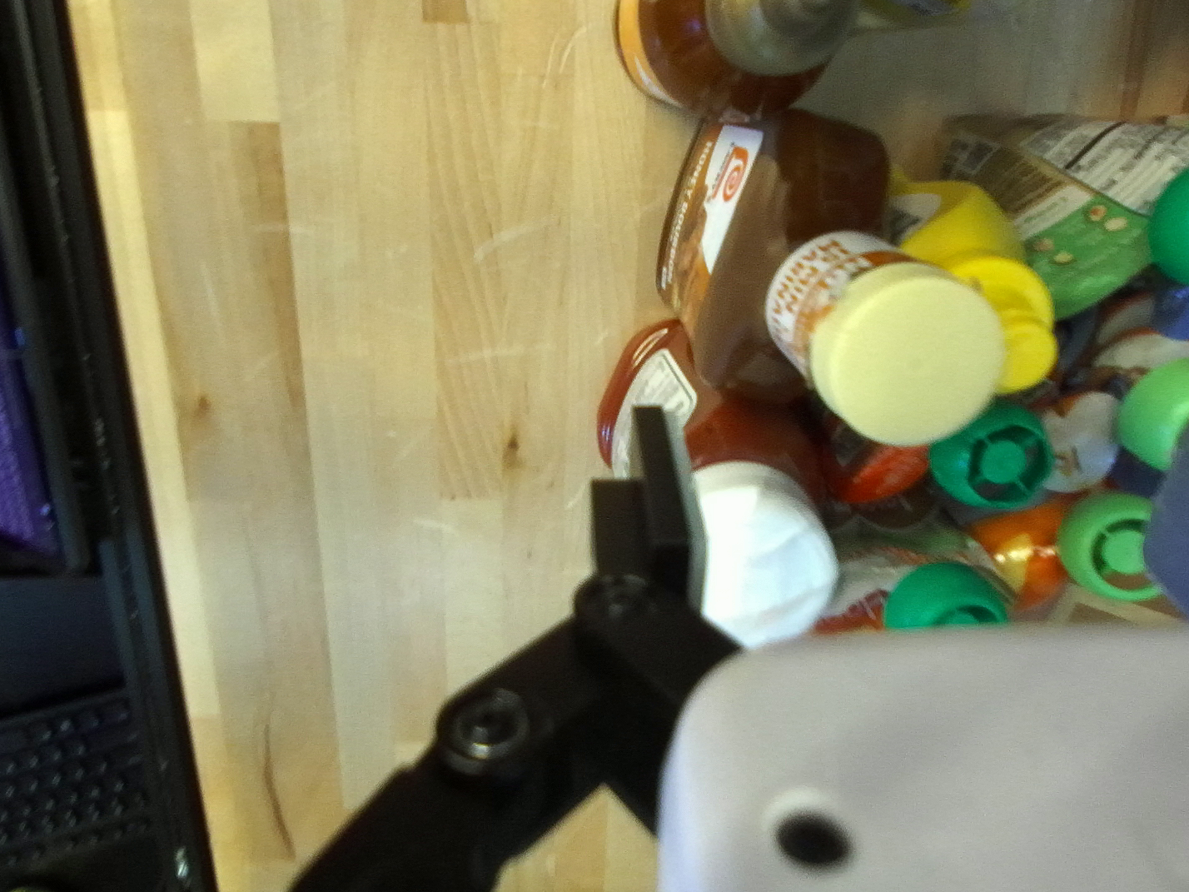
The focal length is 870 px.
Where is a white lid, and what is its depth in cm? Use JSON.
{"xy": [910, 346], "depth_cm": 16.9}
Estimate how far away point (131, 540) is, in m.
0.40
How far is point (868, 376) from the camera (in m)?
0.17
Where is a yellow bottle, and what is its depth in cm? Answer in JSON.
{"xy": [954, 234], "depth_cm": 24.8}
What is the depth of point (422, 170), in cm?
34.5
